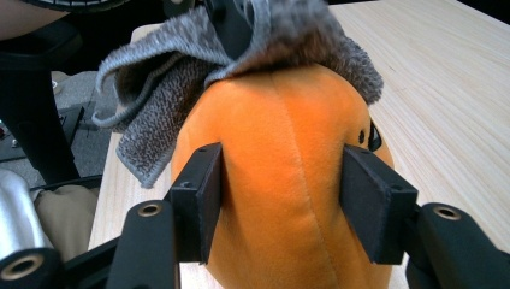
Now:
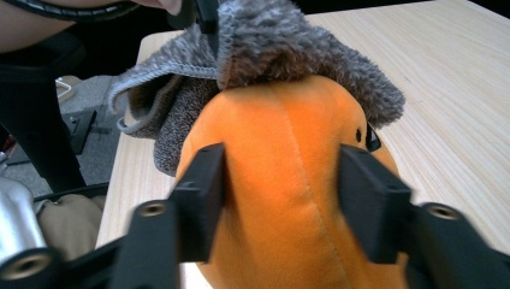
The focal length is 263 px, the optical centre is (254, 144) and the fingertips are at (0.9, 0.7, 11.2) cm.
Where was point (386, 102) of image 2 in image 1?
[370, 86]
